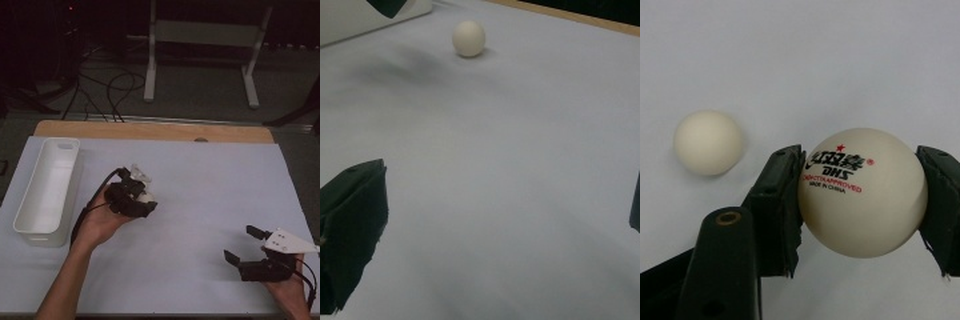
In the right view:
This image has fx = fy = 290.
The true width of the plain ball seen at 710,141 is 38 millimeters.
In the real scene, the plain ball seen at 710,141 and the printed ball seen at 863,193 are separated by 123 millimeters, point to point.
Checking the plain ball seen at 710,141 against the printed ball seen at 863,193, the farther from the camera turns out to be the plain ball.
